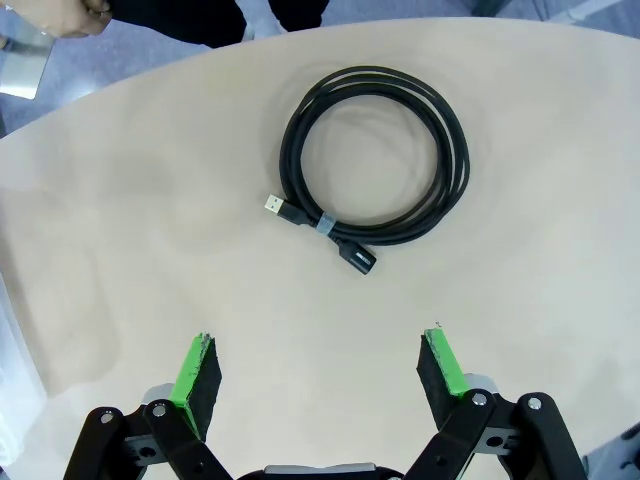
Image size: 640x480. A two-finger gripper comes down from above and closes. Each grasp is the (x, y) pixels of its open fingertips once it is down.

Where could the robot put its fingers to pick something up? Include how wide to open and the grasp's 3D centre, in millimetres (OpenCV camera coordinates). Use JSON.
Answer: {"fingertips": [[393, 51], [400, 120]], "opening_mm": 61, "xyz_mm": [63, -133, 273]}

